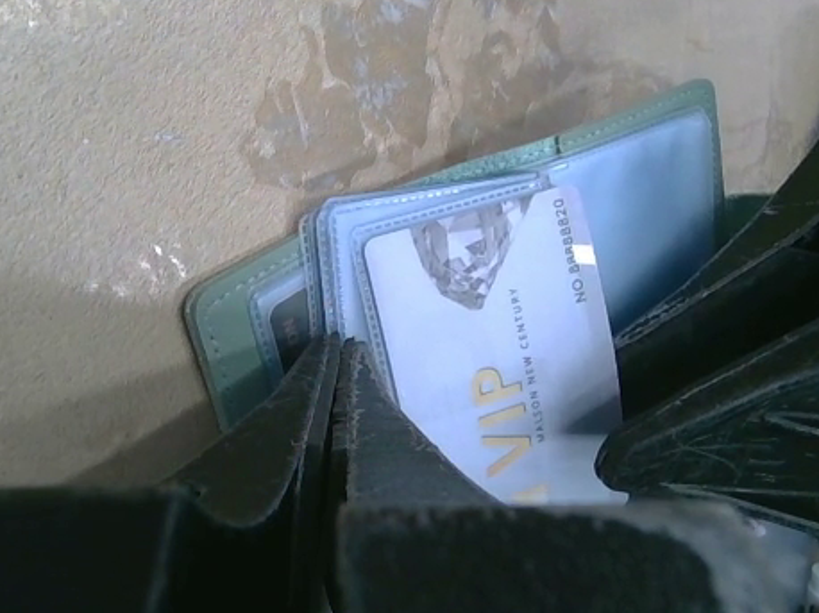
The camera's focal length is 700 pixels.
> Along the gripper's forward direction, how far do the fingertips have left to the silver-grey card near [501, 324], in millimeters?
9 mm
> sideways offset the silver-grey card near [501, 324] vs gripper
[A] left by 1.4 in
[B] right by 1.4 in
B
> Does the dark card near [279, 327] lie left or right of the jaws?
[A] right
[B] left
B
